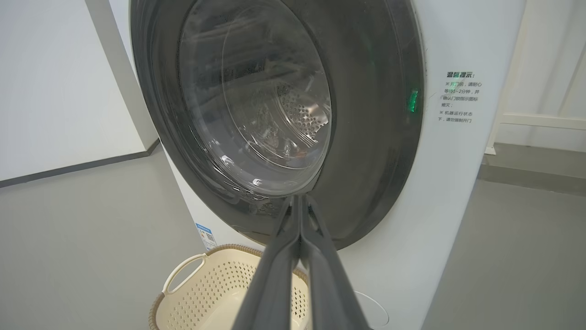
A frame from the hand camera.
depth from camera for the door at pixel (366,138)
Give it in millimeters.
221 millimetres
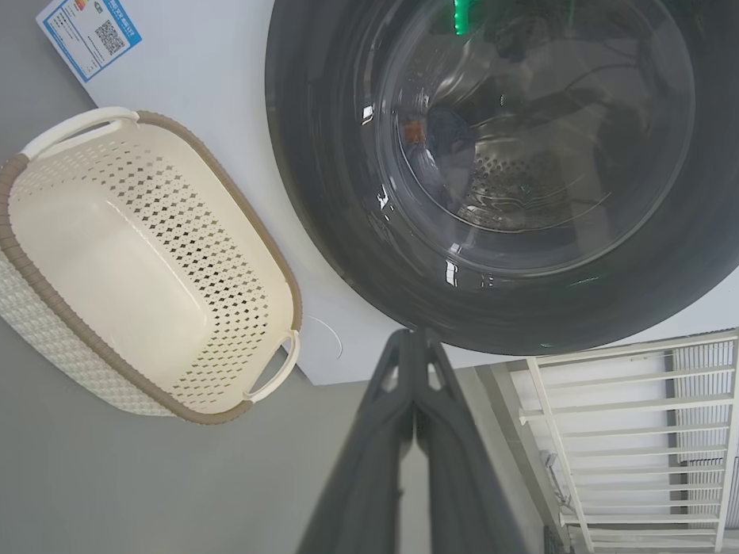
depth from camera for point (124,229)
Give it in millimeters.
499 millimetres
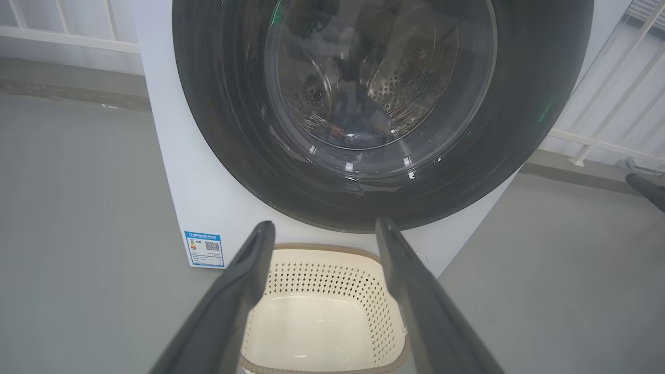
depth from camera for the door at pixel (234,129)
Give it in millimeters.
332 millimetres
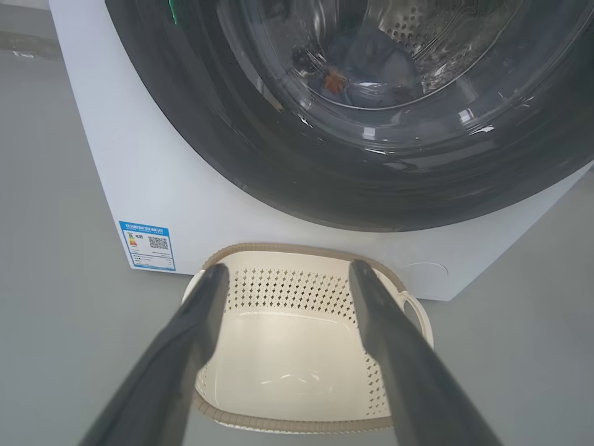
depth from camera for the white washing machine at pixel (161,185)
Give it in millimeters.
366 millimetres
